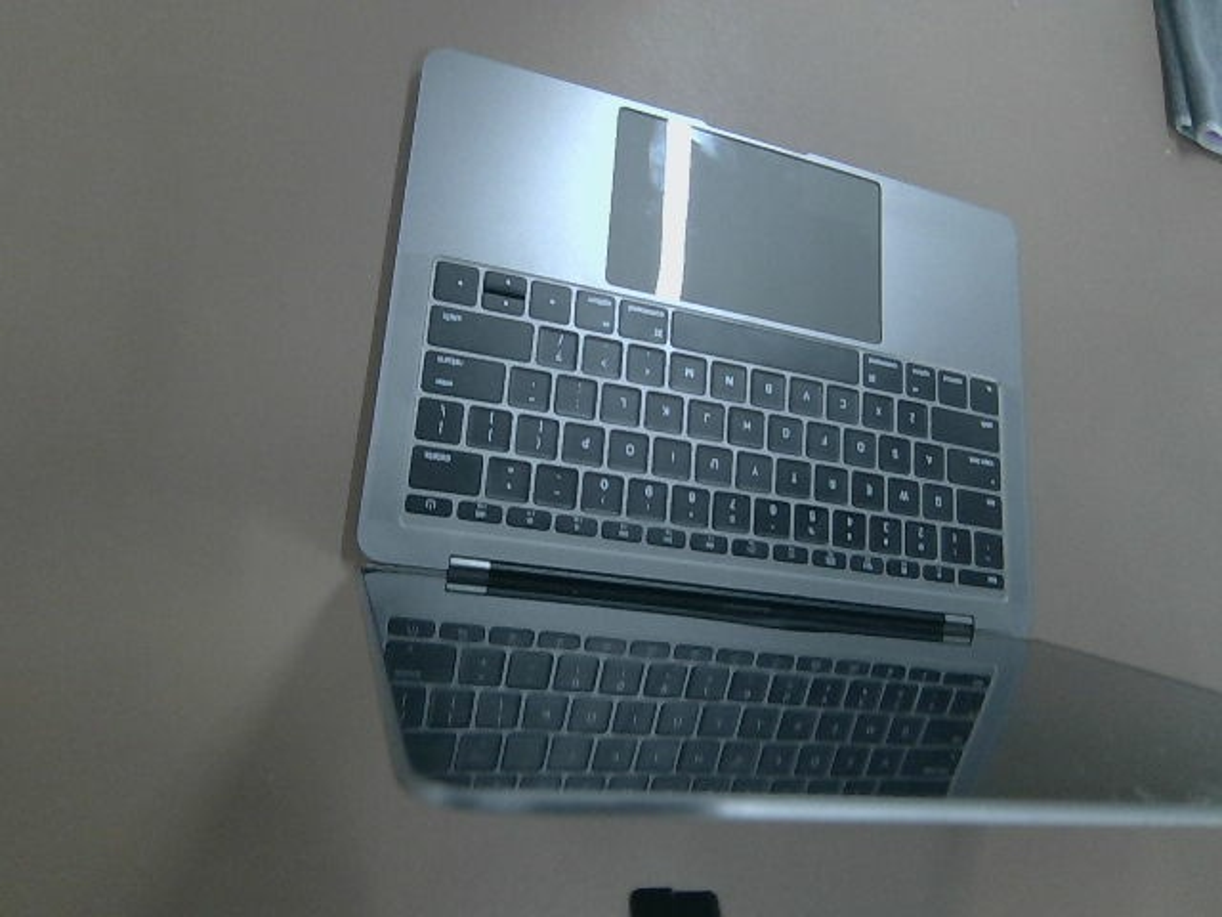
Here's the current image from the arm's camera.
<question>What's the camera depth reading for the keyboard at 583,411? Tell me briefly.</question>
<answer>35.4 centimeters.</answer>
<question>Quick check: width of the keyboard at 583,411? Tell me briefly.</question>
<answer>10.2 centimeters or so.</answer>
